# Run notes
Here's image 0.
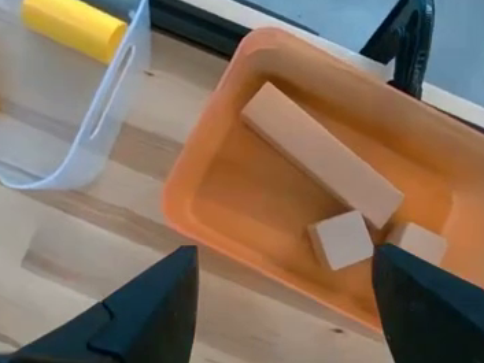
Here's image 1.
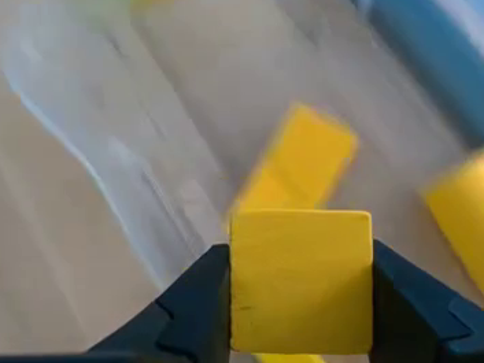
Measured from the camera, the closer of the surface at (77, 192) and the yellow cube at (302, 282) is the yellow cube at (302, 282).
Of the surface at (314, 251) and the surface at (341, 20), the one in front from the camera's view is the surface at (314, 251).
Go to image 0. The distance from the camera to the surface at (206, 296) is 11.6 inches.
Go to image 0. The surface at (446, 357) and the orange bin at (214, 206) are 9.4 inches apart.
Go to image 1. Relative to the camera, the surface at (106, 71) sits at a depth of 8.7 inches.
